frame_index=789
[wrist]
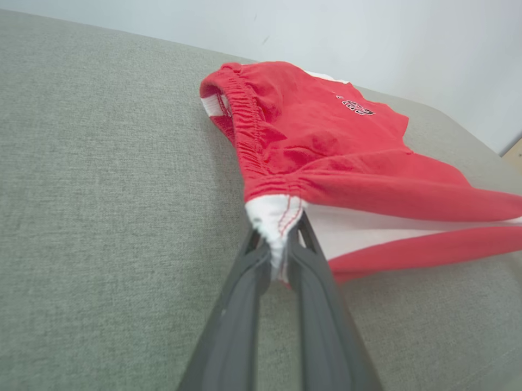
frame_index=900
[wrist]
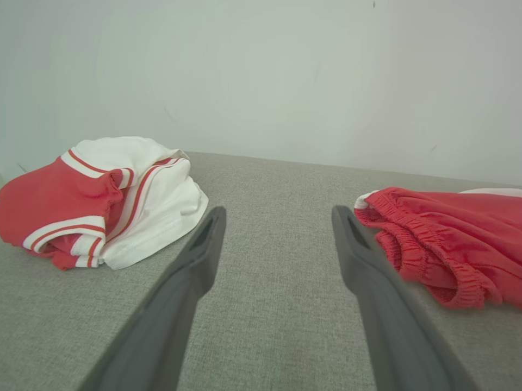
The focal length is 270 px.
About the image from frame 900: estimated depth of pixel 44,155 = 28.3 inches.
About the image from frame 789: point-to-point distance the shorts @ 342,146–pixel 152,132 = 6.1 inches.
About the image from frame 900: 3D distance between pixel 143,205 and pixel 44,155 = 25.5 inches.
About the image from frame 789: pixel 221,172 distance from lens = 7.8 inches.
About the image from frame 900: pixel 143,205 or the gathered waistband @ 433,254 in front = The gathered waistband @ 433,254.
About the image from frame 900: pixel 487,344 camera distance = 6.5 inches.
